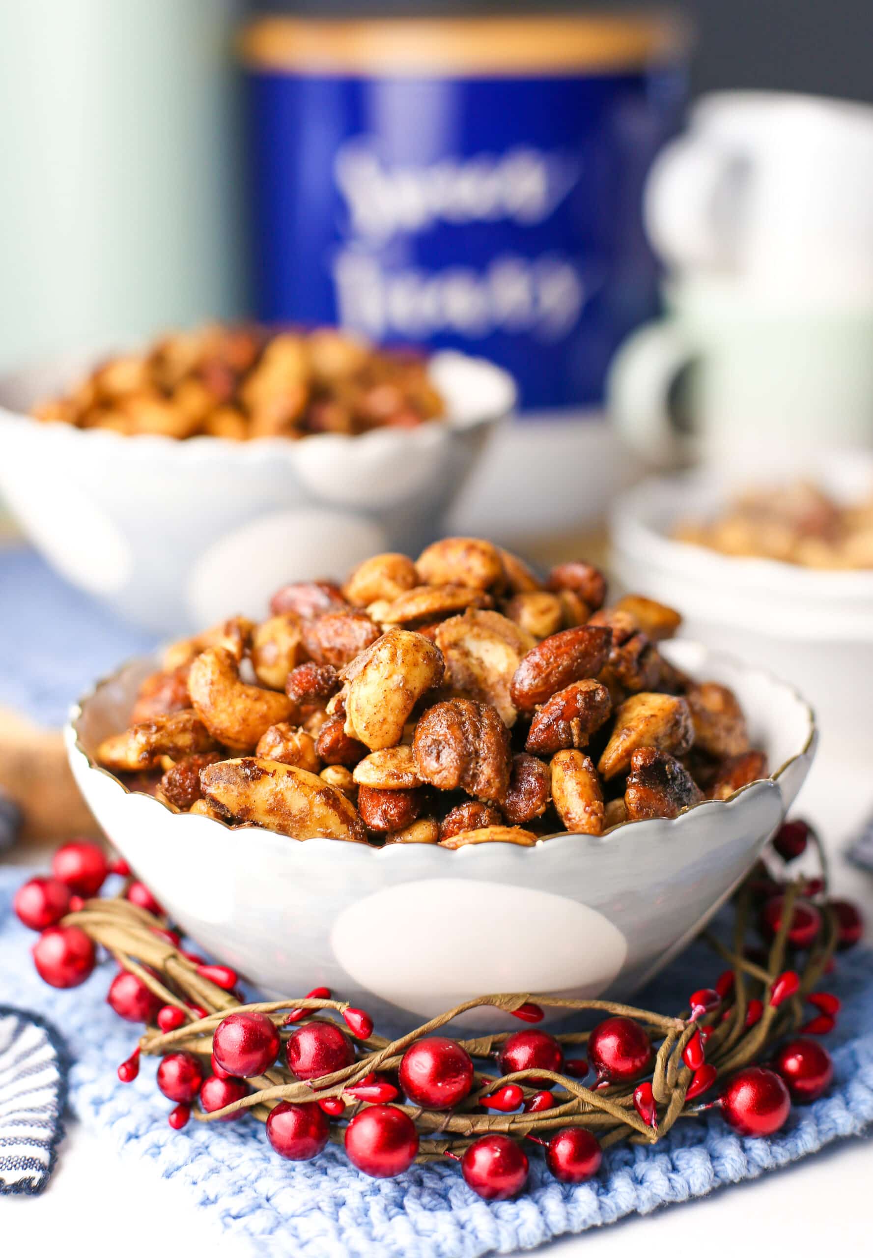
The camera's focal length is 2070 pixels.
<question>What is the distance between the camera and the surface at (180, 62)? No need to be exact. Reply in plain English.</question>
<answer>It's about 787 millimetres away.</answer>
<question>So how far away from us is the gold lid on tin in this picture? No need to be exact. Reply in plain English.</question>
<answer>Around 709 millimetres.</answer>
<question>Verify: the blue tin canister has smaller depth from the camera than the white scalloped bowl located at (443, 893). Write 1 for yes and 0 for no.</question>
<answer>0</answer>
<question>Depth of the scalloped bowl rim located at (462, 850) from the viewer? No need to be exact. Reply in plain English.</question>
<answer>The camera is 358 millimetres from the scalloped bowl rim located at (462, 850).</answer>
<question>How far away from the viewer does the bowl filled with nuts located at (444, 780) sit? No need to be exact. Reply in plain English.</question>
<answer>Depth: 376 millimetres.</answer>
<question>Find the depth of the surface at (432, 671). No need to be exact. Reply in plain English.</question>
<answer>The depth is 392 millimetres.</answer>
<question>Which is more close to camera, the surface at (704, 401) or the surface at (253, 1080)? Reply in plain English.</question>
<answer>The surface at (253, 1080) sits closer.</answer>
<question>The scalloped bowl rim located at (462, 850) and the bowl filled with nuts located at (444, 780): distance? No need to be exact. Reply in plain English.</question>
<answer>Just about 21 millimetres.</answer>
